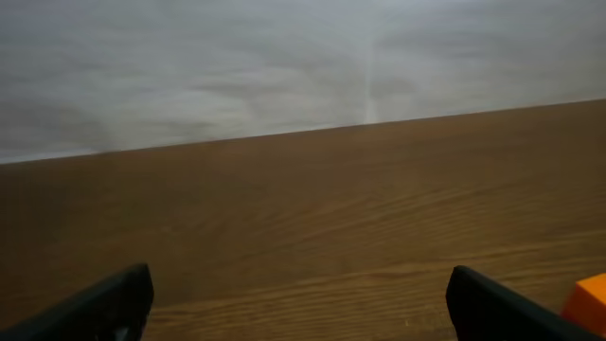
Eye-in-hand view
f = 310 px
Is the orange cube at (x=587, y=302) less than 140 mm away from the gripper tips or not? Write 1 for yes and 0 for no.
0
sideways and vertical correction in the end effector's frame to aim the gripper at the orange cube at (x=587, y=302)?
194 mm right, then 99 mm down
